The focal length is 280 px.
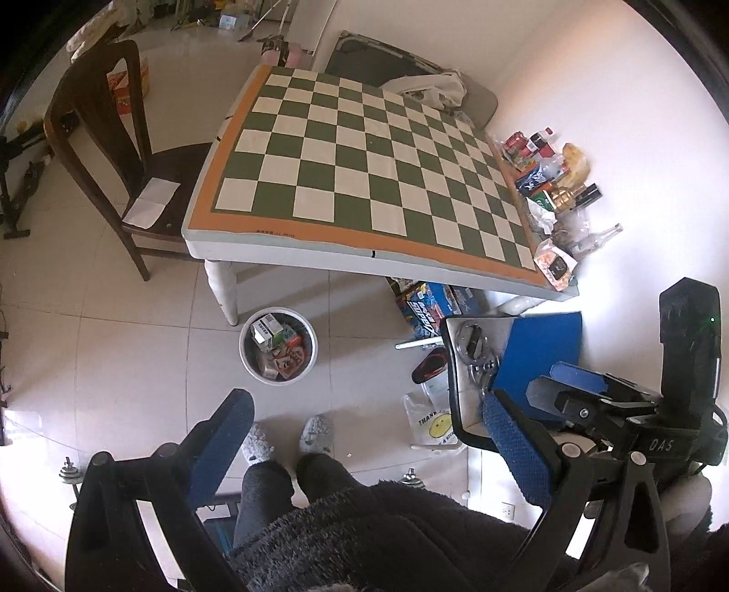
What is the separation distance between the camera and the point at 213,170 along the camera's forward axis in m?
0.42

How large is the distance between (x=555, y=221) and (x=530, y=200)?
11.5 centimetres

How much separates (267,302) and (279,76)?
0.86 meters

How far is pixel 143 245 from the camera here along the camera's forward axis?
931mm

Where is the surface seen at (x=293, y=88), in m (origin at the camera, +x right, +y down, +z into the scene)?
(-0.200, -0.610, 0.572)

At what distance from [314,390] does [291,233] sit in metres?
0.78

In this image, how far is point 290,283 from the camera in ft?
3.83

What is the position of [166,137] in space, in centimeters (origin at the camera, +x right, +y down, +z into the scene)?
(-118.7, -102.0, 109.5)

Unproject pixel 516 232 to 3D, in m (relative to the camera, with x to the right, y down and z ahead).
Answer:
(0.444, -0.227, 0.720)

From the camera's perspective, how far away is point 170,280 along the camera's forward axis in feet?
3.14

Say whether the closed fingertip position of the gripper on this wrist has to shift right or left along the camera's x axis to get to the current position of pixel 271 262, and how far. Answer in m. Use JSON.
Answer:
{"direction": "left", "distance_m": 0.172}

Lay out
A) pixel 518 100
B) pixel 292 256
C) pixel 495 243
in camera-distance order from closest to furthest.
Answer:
pixel 292 256 < pixel 495 243 < pixel 518 100

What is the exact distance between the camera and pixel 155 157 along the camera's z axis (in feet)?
2.16

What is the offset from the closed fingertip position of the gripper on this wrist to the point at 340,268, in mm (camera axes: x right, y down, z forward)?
(-50, -113, 402)

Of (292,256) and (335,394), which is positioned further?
(335,394)

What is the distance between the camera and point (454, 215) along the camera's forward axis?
61.8 centimetres

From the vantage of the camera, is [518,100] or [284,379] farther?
[518,100]

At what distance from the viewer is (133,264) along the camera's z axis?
895mm

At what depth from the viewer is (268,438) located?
2.974 feet

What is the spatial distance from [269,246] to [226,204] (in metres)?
0.11

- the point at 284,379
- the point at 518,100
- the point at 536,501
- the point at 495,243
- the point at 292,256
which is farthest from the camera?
the point at 518,100

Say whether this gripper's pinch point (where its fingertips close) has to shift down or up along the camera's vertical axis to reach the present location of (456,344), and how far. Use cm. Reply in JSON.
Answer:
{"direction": "down", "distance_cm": 7.9}

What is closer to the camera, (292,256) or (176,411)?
(292,256)

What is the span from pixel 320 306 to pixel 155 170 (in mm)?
873

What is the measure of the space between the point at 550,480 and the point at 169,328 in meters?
1.19

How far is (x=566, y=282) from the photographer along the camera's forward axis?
2.247 ft

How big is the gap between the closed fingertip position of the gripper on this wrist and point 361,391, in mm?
1066
